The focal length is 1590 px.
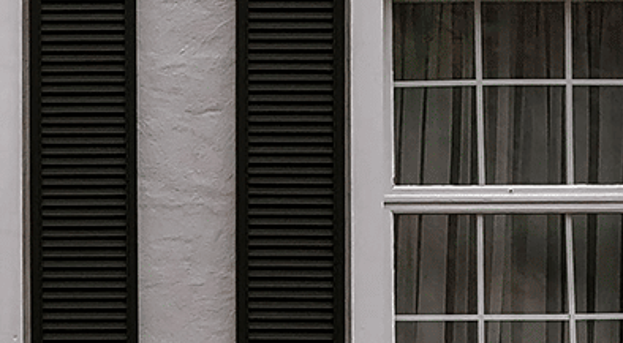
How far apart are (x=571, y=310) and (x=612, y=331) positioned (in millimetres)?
150

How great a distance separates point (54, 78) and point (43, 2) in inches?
9.6

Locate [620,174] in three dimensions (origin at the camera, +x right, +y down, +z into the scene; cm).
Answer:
(102, 1, 532)

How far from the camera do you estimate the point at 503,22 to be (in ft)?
17.5

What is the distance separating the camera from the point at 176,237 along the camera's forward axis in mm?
5028

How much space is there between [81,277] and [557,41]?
175cm

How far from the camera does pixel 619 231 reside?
530 cm

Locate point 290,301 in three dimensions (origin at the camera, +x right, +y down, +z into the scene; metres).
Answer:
(-0.07, 0.41, 5.00)

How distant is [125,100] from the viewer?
4989 mm

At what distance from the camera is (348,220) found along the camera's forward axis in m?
5.06

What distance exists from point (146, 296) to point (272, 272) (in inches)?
16.1

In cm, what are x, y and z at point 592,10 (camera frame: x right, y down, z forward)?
(92, -53, 535)

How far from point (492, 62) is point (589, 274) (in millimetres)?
767

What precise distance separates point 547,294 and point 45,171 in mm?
1702

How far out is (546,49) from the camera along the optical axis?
5335 millimetres

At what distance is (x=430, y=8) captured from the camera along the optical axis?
5.29m

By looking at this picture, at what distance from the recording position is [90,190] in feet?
16.3

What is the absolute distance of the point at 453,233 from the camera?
17.3 feet
